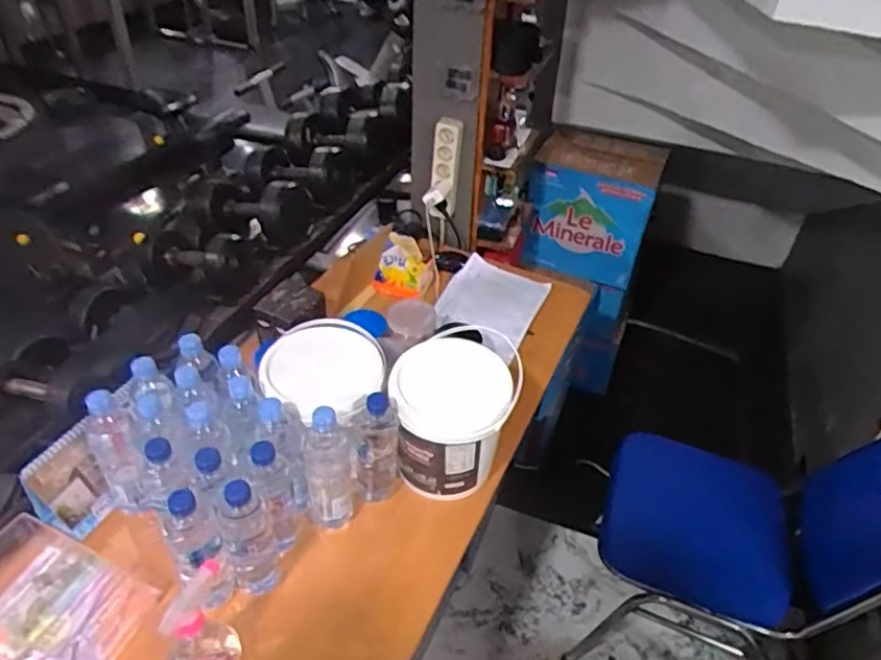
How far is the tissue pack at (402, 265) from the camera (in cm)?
153.9
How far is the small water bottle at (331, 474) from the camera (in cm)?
96.4
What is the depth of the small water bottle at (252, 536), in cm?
88.0
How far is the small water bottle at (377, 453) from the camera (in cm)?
100.8
